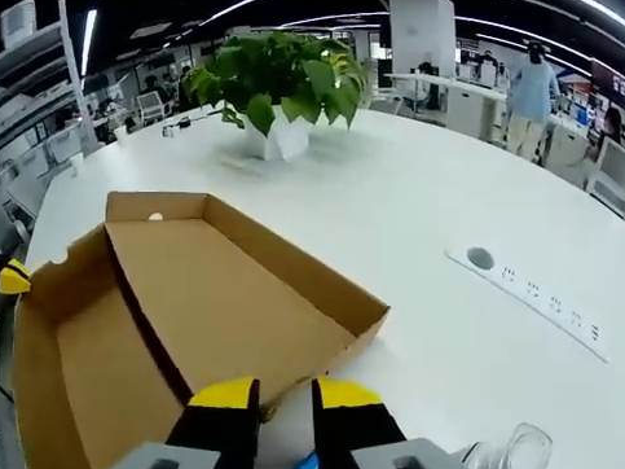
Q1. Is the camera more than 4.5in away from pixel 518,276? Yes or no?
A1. yes

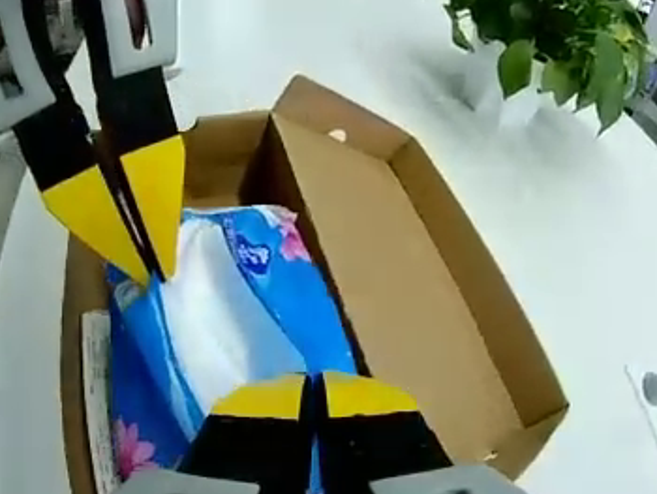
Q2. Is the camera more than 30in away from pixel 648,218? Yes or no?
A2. no

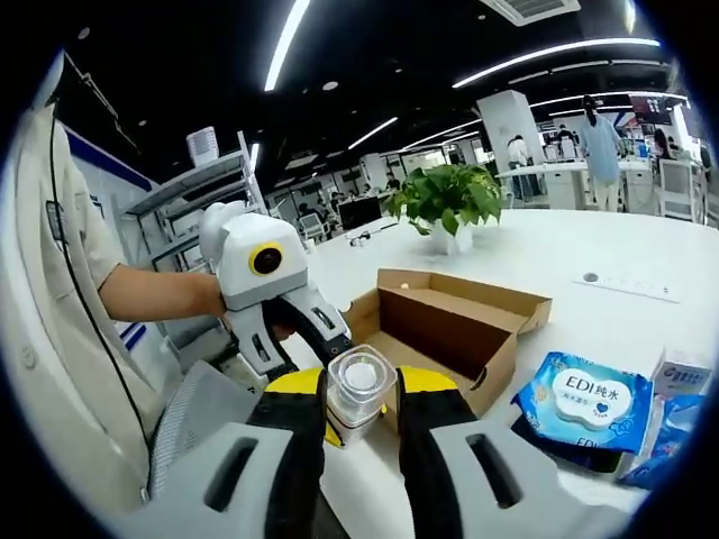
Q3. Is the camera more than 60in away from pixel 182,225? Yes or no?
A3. yes

